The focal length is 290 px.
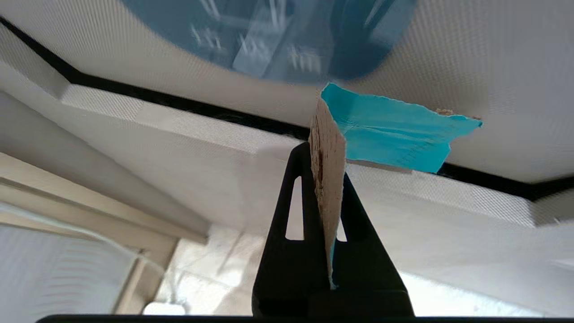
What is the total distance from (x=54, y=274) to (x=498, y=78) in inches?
21.86

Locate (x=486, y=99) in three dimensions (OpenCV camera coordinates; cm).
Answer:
(7.4, -2.4, 11.0)

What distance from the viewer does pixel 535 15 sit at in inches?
2.99

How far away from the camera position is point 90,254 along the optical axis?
0.49 metres

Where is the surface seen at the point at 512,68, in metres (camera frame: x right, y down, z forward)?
(0.070, -0.030, 0.092)

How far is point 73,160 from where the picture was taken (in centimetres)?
30.9

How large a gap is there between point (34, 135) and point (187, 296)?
21.82 inches

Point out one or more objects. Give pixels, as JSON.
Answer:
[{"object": "teal wrapper scrap", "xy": [386, 134]}]

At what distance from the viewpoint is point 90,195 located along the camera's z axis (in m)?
0.35

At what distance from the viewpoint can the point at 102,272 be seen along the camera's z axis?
0.53 m

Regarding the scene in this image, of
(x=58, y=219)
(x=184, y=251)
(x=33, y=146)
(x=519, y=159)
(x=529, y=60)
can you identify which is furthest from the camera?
(x=184, y=251)

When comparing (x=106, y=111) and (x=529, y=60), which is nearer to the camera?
(x=529, y=60)

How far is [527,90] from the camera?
99mm

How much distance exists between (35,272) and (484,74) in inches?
20.86

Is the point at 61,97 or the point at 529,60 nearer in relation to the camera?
the point at 529,60

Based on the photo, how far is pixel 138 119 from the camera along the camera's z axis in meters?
0.20

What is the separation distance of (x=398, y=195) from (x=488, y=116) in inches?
3.15

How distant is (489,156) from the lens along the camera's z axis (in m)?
0.15
